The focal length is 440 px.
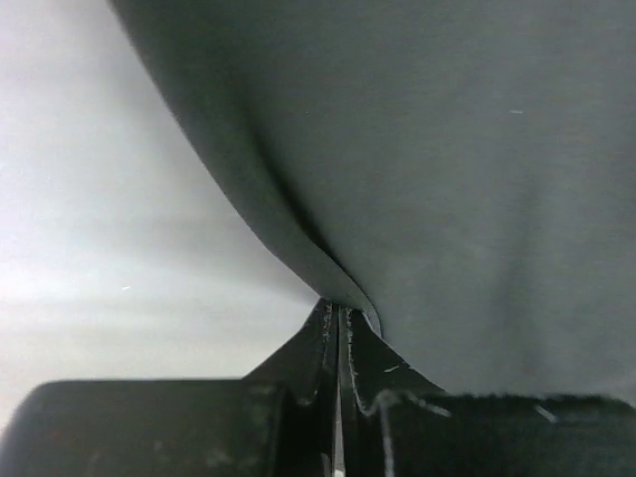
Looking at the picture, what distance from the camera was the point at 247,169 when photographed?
11.6 centimetres

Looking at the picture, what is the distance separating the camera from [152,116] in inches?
4.17

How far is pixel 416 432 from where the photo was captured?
0.031 m

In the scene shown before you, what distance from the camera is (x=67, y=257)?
0.473 ft

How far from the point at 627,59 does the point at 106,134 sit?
0.120 meters

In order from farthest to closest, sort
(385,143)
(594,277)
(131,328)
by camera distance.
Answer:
(131,328) → (594,277) → (385,143)

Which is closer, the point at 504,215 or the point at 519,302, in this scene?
the point at 504,215

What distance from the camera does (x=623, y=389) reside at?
0.168m

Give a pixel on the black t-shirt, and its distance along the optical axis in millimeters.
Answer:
[476,150], 107 millimeters

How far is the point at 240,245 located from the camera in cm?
13.3

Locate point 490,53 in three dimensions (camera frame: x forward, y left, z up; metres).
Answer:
(0.092, -0.037, 0.040)

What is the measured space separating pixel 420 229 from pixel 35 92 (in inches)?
4.01

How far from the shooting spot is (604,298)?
0.137 meters

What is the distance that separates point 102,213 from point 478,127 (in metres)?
0.107

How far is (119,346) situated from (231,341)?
0.049 meters

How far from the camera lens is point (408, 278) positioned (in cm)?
13.7

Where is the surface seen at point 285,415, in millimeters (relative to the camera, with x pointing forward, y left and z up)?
(39, 3, -16)

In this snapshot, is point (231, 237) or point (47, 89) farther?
point (231, 237)
